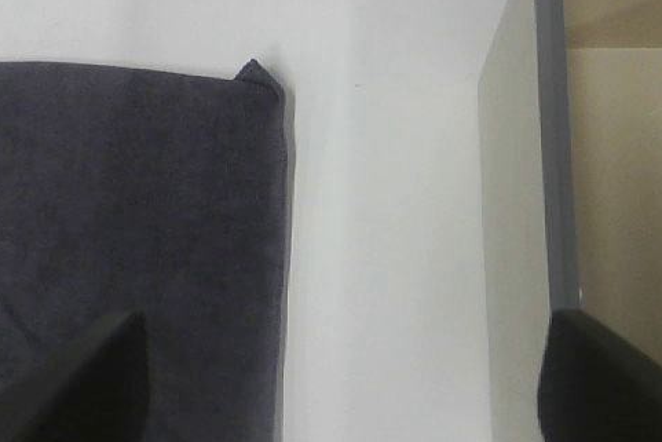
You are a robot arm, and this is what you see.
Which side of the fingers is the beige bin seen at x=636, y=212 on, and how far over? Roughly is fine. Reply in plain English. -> Measured sideways from the fingers, the position of the beige bin is 17 cm right.
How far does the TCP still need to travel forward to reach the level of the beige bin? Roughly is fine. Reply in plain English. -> Ignoring sideways offset, the beige bin is ahead of the fingertips along the approach axis by 25 cm.
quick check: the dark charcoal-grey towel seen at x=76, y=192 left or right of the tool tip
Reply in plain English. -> The side of the gripper that the dark charcoal-grey towel is on is the left.
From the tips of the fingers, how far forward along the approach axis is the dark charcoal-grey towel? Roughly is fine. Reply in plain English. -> The gripper's remaining advance to be level with the dark charcoal-grey towel is 27 cm.
